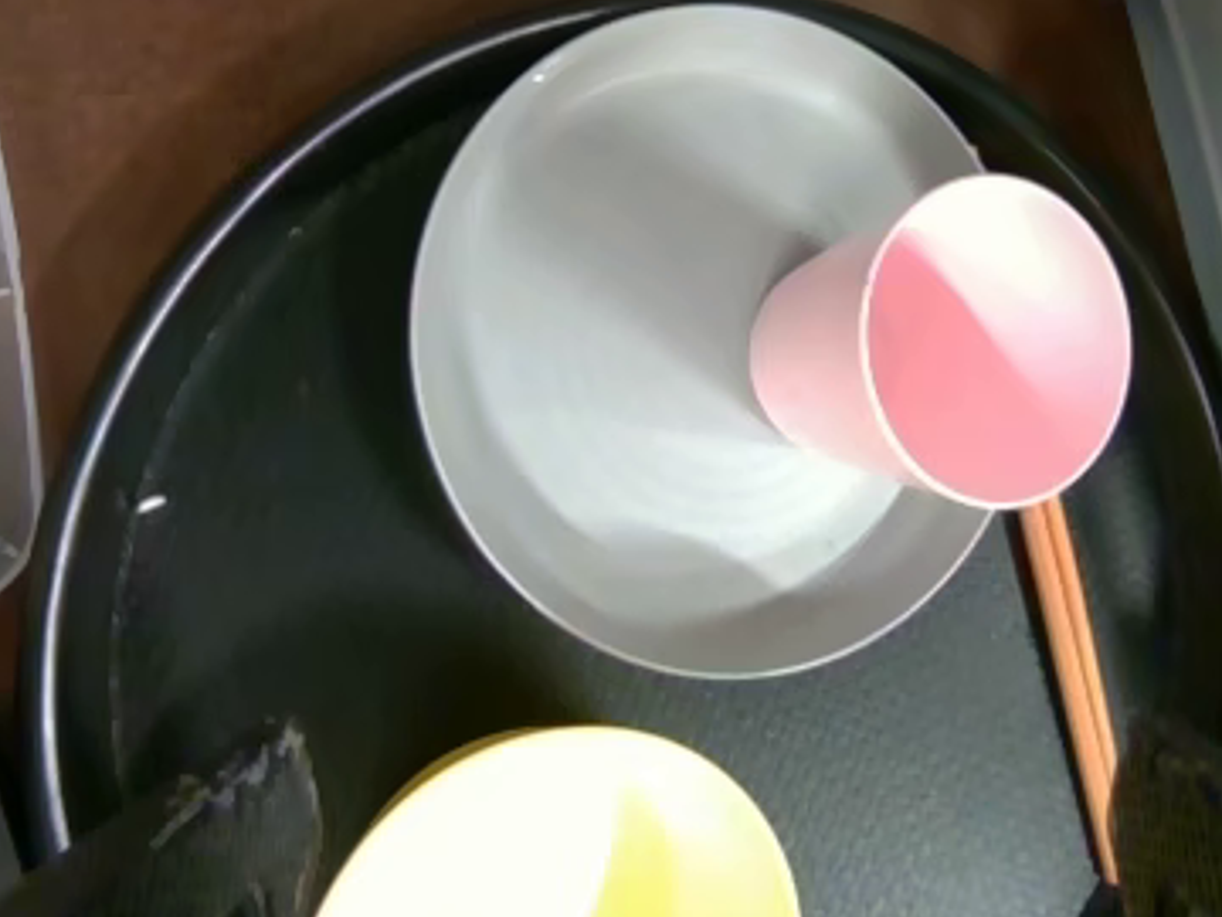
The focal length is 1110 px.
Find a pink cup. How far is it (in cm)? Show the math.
Location: (941, 351)
Opposite edges: (900, 477), (1003, 178)
Size in pixels = √((1003 - 900)² + (477 - 178)²) = 316 px
Physical size ≈ 7.4 cm
Distance = focal length · physical size / size in pixels = 1110 · 7.4 / 316 = 26.0 cm
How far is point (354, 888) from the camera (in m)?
0.244
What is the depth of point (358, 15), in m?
0.297
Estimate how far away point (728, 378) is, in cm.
32.7
